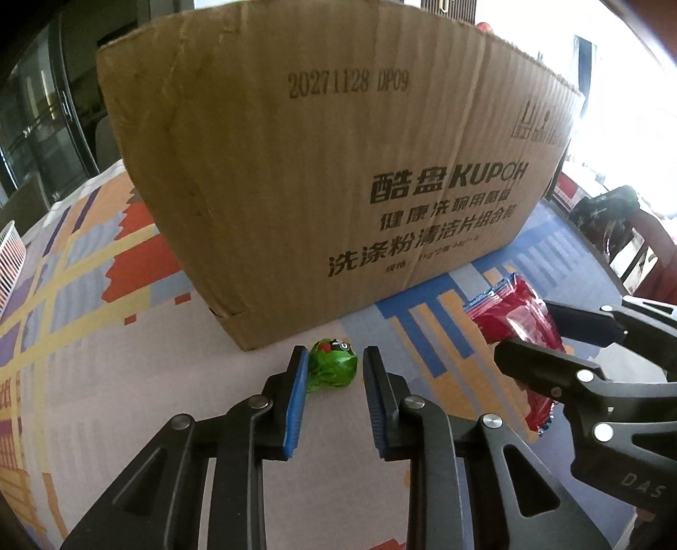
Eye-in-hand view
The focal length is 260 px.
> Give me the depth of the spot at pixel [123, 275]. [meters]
0.176 meters
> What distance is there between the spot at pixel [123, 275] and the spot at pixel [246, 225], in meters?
0.194 meters
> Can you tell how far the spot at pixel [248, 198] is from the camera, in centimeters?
6.5 centimeters
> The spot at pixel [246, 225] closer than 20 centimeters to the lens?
yes
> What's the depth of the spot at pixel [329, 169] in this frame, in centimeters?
6.8 centimeters
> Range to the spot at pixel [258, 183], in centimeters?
6.3 centimeters
